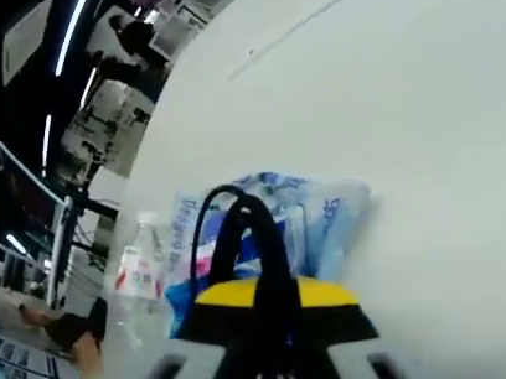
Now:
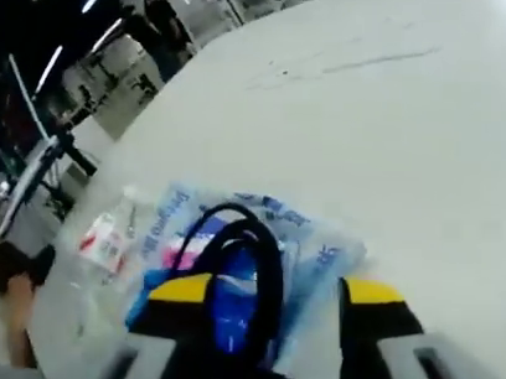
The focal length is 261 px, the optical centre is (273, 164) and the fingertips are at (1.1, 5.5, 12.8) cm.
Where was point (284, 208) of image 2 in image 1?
[281, 177]
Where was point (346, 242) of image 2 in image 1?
[347, 190]
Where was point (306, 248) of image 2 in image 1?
[311, 207]
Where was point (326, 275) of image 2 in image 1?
[334, 230]
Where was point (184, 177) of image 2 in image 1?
[190, 184]
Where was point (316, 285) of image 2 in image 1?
[325, 245]
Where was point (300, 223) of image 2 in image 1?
[297, 186]
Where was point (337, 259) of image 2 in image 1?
[340, 212]
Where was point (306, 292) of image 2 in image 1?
[320, 255]
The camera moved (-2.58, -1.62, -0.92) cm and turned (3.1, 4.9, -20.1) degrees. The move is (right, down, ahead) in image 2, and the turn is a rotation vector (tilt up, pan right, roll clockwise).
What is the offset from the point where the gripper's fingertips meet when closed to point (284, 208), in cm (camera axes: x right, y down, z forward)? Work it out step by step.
In image 1: (281, 177)
Lens distortion: small
Corrected for the turn = (281, 177) rotated by (-3.1, -4.9, 20.1) degrees = (252, 189)
Disparity in x = 252 - 284 = -32 px
Pixels from centre = 252 - 273 = -21 px
Depth = (focal length * move right - pixels from centre * move ahead) / disparity = (261 * (-2.58) - (-21) * (-0.92)) / (-32) = (-673.38 - 19.32) / (-32) = -692.7 / (-32) = 21.6 cm
Right of the camera = (x - centre x) * depth / focal length = (284 - 273) * 21.6 / 261 = 0.9 cm
Down from the camera = (y - centre y) * depth / focal length = (208 - 164) * 21.6 / 261 = 3.6 cm
From the fingertips = (right, down, depth) - fingertips = (0.9, 3.6, 21.6) - (1.1, 5.5, 12.8) = (-0.2, -1.9, 8.8) cm
Between the fingers? no
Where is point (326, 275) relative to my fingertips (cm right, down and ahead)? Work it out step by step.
In image 1: (334, 230)
Lens distortion: too large to triangulate
Depth ≈ 14.8 cm
Right of the camera ≈ 3.3 cm
Down from the camera ≈ 6.9 cm
From the fingertips = (right, down, depth) - fingertips = (3.3, 6.9, 14.8) - (1.1, 5.5, 12.8) = (2.2, 1.4, 2.0) cm
Between the fingers? no
